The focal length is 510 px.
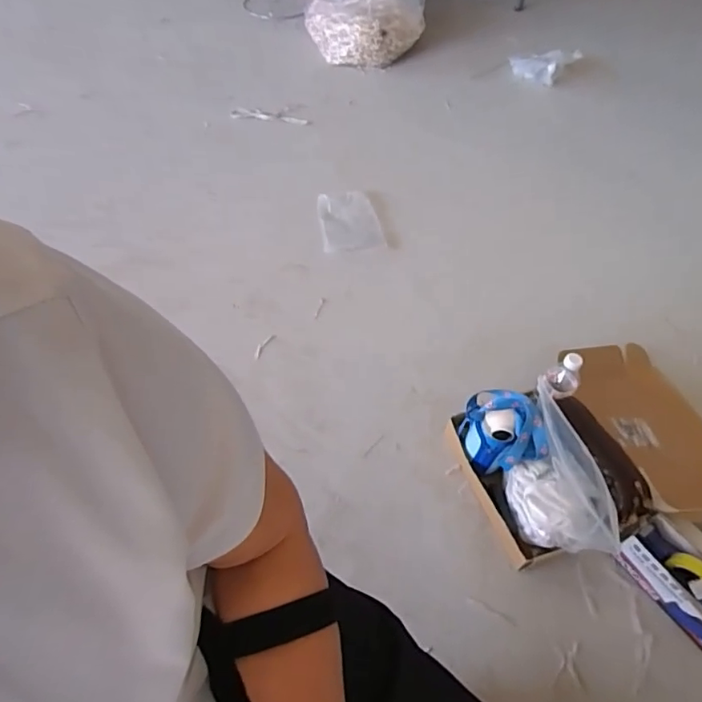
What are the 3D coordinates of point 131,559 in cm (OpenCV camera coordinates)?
(-7.9, 7.5, 18.5)

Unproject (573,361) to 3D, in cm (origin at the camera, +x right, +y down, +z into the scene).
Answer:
(43.5, 2.1, 100.7)

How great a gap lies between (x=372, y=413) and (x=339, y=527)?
0.940 ft

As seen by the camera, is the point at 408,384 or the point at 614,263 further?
the point at 614,263

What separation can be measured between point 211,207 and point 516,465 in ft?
3.921

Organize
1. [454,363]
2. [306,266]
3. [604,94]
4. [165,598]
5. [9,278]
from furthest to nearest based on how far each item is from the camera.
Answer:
[604,94]
[306,266]
[454,363]
[165,598]
[9,278]

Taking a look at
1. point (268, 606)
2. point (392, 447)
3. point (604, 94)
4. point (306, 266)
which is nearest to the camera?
point (268, 606)

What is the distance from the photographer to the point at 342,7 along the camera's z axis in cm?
206.0

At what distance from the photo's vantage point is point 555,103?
6.712 ft

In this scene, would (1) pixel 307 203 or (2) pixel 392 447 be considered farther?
(1) pixel 307 203

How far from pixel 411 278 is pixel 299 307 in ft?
1.081

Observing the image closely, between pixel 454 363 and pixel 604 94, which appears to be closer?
pixel 454 363

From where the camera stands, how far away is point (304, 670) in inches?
12.07

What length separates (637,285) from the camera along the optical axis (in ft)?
4.874

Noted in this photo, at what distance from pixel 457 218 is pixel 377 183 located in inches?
11.48

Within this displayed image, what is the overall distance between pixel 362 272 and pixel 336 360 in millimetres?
304

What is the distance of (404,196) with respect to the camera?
5.646ft

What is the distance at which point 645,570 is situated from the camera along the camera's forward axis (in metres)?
0.920

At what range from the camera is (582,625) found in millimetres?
929

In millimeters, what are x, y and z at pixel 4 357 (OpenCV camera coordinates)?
(-102, 2, 152)

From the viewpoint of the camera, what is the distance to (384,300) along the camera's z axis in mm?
1386

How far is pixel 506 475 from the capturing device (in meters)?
1.004

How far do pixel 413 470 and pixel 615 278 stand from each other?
907 millimetres
